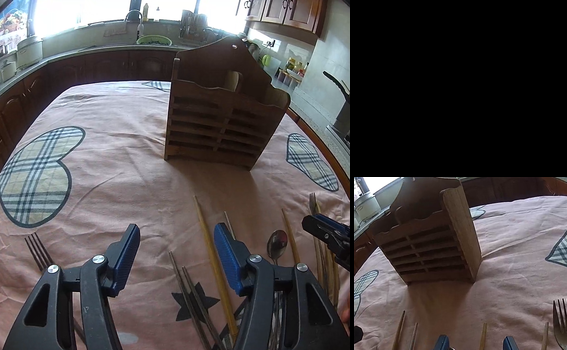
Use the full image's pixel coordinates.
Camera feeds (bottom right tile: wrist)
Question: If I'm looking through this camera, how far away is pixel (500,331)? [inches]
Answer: 6.3 inches

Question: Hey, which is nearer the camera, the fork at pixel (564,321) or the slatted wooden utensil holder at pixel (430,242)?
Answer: the fork

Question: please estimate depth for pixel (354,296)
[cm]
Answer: 35.9 centimetres

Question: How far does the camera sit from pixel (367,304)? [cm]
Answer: 29.6 centimetres

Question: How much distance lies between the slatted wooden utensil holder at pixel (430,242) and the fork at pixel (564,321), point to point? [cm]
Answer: 19.2 centimetres

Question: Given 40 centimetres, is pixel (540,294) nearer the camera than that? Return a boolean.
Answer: true

